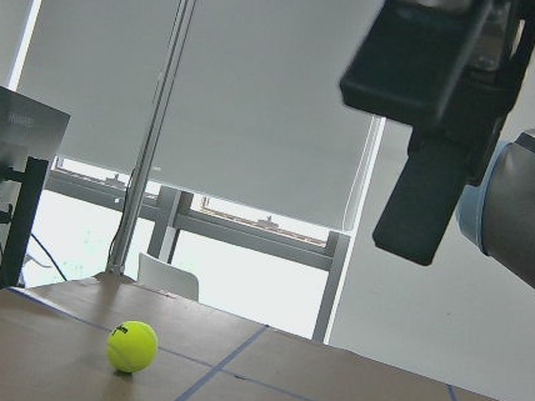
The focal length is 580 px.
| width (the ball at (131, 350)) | 6.4 cm |
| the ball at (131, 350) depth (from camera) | 76.9 cm |
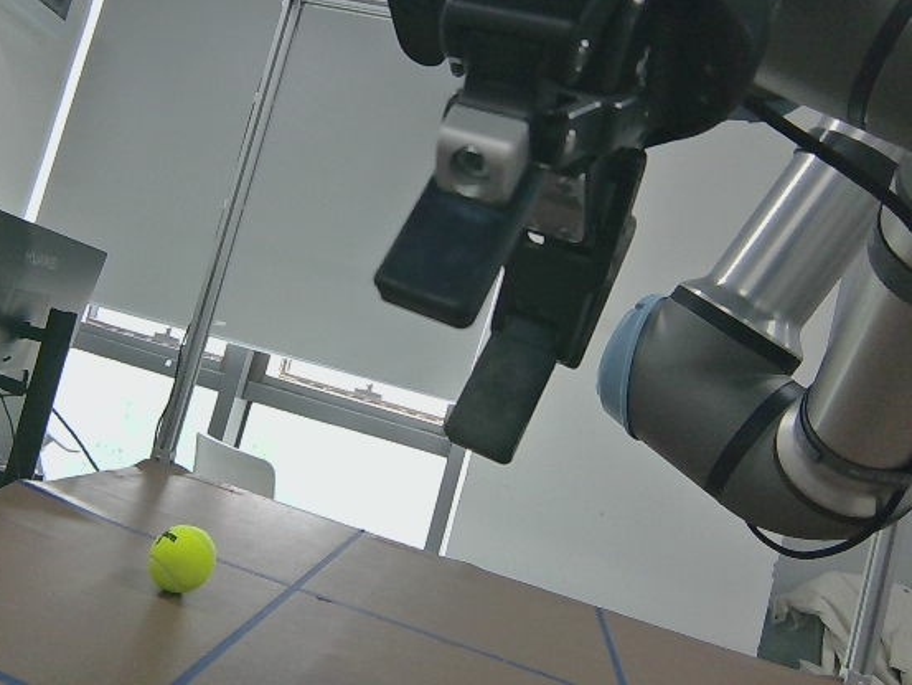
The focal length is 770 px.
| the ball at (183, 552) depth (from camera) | 78.3 cm |
